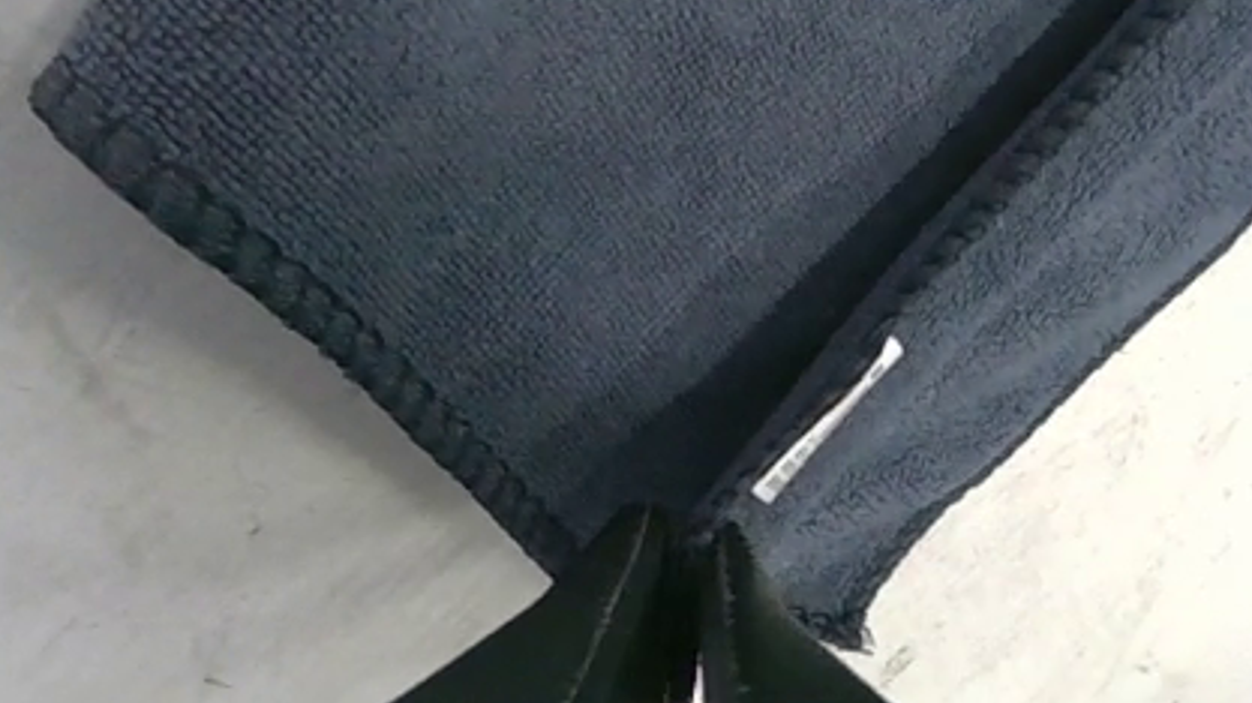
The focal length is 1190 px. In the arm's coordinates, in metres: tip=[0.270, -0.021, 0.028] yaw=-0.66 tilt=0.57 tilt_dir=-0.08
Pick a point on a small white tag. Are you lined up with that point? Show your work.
Small white tag: pixel (830, 422)
Where the gripper would land: (632, 478)
Gap right in the picture ≈ 0.029 m
Gap up in the picture ≈ 0.003 m
Picture right, in the arm's axes = (cos(yaw), sin(yaw)) = (cos(-0.66), sin(-0.66)) = (0.790, -0.613)
Picture up, in the arm's axes = (-sin(yaw), cos(yaw)) = (0.613, 0.790)
Move = gap right × picture right + gap up × picture up = 0.029 × (0.790, -0.613) + 0.003 × (0.613, 0.790) = (0.025, -0.015) m
Target = tip + move = (0.270, -0.021) + (0.025, -0.015) = (0.295, -0.036) m
Distance to move = √(0.025² + (-0.015)²) = 0.029 m
Lined up (within 0.02 m)? 0.029 ≥ 0.02, so no
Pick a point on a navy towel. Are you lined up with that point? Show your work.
Navy towel: pixel (644, 55)
Where the gripper would land: (632, 478)
Gap right in the picture ≈ 0.005 m
Gap up in the picture ≈ 0.057 m
Picture right, in the arm's axes = (cos(yaw), sin(yaw)) = (cos(-0.66), sin(-0.66)) = (0.790, -0.613)
Picture up, in the arm's axes = (-sin(yaw), cos(yaw)) = (0.613, 0.790)
Move = gap right × picture right + gap up × picture up = 0.005 × (0.790, -0.613) + 0.057 × (0.613, 0.790) = (0.039, 0.042) m
Target = tip + move = (0.270, -0.021) + (0.039, 0.042) = (0.309, 0.021) m
Distance to move = √(0.039² + 0.042²) = 0.057 m
Lined up (within 0.02 m)? 0.057 ≥ 0.02, so no
